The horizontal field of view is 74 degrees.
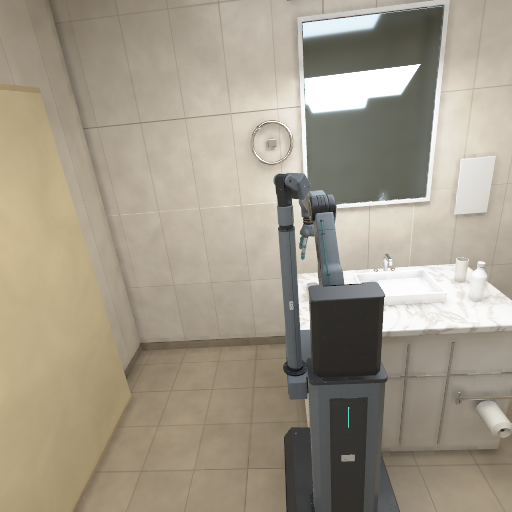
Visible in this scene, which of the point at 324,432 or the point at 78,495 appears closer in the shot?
the point at 324,432

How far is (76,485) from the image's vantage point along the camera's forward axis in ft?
5.786

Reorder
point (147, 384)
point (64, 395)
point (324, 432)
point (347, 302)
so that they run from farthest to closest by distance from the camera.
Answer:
point (147, 384) > point (64, 395) > point (324, 432) > point (347, 302)

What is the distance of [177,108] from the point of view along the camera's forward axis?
2.206 meters

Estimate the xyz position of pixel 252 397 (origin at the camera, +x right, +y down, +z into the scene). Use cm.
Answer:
(-2.4, 96.8, 233.6)

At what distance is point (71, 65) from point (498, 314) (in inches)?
108.85

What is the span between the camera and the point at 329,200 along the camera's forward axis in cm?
129.7

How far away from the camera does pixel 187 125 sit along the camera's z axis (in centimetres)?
224.2

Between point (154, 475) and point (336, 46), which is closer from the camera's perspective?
point (154, 475)

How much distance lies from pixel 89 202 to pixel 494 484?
2797 mm

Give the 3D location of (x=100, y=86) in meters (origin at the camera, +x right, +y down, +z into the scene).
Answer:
(-0.991, -1.081, 2.177)

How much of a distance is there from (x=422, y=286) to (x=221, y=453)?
1.475 m

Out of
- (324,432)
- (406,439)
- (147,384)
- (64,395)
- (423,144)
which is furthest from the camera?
(147,384)

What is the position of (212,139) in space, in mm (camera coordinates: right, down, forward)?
(-289, -774, 2269)

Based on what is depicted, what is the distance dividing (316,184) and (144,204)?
1229mm

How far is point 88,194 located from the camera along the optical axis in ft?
7.530

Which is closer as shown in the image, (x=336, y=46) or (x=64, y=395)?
(x=64, y=395)

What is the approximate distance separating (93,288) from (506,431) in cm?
225.8

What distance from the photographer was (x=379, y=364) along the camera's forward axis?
1.076 meters

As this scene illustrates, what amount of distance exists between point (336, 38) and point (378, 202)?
3.409 feet

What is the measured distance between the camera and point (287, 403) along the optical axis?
7.414ft

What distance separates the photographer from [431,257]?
2.513m

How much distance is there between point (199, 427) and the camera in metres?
2.148
